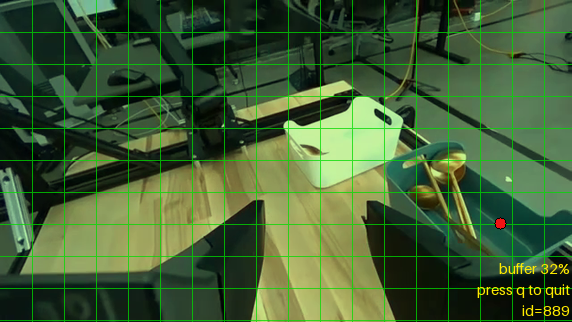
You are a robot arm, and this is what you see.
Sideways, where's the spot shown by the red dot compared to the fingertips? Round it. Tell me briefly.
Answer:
Close to 11 inches to the right.
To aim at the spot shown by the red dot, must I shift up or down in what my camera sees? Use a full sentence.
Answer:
It has to go down to point at the spot shown by the red dot.
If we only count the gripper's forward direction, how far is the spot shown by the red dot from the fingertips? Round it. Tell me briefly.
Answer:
About 10 inches along the axis.
